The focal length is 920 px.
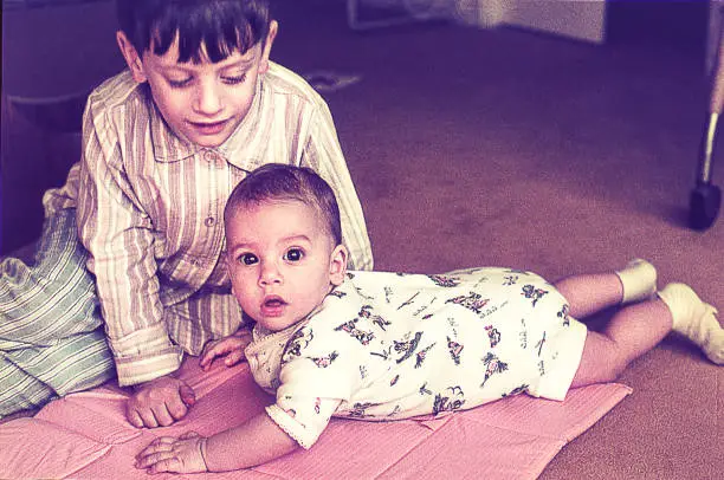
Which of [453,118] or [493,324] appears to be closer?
[493,324]

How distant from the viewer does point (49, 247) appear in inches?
49.4

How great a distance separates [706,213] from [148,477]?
104cm

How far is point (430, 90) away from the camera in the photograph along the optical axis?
2523 mm

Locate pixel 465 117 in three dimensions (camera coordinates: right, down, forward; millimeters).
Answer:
(256, -303, 2291)

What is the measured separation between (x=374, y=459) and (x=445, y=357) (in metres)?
0.15

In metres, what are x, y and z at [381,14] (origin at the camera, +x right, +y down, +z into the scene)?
(0.07, -0.85, 3.50)

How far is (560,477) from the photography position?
1015mm

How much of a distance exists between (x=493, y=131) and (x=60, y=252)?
1.21 meters

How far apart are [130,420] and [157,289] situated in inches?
7.1

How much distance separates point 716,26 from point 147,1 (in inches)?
64.3

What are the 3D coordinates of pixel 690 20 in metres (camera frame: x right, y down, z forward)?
(1.03, -0.69, 2.91)

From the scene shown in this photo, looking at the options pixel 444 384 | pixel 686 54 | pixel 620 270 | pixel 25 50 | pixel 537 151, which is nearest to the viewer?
pixel 444 384

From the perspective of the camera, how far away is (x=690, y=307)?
49.3 inches

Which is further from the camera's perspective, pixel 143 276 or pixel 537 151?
pixel 537 151

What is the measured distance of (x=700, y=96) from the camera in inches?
89.6

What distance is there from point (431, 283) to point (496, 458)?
248mm

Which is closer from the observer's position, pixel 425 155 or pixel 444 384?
pixel 444 384

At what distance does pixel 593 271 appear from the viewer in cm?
149

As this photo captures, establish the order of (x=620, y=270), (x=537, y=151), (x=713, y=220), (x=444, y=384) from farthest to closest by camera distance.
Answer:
(x=537, y=151) > (x=713, y=220) > (x=620, y=270) > (x=444, y=384)

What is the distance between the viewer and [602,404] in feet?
3.69

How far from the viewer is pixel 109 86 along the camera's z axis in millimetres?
1227

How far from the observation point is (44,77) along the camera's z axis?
111 inches
